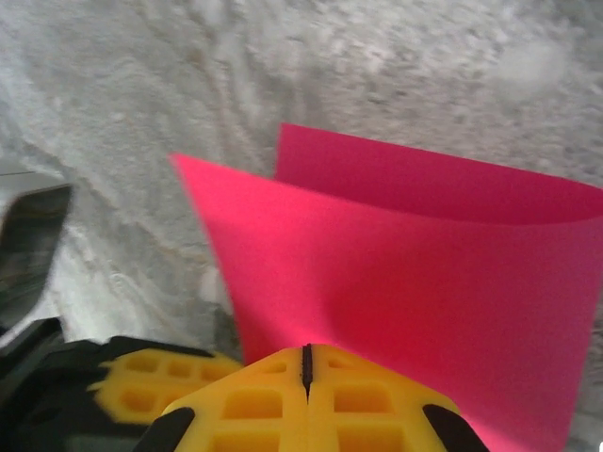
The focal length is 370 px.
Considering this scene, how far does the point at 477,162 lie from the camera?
0.08m

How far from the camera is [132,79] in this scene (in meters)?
0.17

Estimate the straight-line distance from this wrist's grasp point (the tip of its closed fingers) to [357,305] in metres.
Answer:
0.02

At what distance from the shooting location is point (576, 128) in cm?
6.9

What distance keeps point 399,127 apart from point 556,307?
2.06 inches

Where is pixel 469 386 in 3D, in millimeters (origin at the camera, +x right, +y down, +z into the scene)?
(39, 37, 85)

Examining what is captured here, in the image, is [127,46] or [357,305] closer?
[357,305]

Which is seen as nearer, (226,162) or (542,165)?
(542,165)

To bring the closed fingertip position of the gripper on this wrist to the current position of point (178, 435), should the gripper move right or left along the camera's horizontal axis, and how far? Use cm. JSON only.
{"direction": "left", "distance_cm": 2.0}

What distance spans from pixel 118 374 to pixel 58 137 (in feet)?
0.64

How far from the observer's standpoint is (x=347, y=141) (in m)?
0.10

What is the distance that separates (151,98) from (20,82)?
0.631 ft

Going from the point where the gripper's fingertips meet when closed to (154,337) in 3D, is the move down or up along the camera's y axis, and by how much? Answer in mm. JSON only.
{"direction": "down", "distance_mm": 23}

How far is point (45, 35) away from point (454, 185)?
0.886 ft

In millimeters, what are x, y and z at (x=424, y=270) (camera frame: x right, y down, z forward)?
(28, 10, 86)

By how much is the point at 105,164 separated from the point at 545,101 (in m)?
0.20

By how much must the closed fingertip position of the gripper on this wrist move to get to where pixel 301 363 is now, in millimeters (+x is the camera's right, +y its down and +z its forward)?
(-1, -5, -13)

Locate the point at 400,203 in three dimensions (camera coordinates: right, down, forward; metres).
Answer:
(0.025, -0.006, 0.093)

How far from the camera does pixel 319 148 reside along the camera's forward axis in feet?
0.35

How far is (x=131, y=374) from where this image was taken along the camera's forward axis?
0.384ft

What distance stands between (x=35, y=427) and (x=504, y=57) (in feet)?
0.47

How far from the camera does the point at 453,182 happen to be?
0.08m

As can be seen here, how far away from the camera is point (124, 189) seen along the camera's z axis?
7.50 inches

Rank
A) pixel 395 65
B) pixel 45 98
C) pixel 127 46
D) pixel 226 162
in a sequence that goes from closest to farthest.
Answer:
1. pixel 395 65
2. pixel 226 162
3. pixel 127 46
4. pixel 45 98

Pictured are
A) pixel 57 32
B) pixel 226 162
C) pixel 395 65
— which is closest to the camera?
pixel 395 65

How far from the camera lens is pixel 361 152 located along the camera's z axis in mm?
99

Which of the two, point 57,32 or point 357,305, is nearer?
point 357,305
